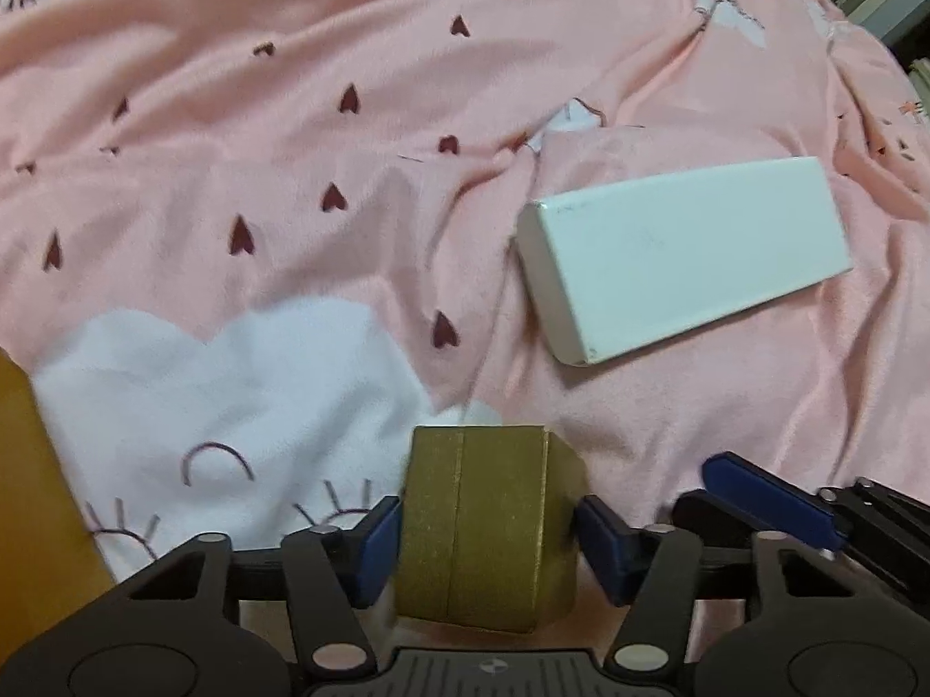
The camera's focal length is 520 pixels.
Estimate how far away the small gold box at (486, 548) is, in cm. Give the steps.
Physical size ≈ 5.5 cm
Opposite edges: (481, 630), (495, 427)
Size in the image = sqrt((495 - 481)^2 + (630 - 427)^2) = 203 px
Distance from the camera = focal length * physical size / size in the image = 520 * 5.5 / 203 = 14.1 cm
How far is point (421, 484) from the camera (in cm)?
13.9
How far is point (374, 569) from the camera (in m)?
0.106
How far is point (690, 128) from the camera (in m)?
0.218
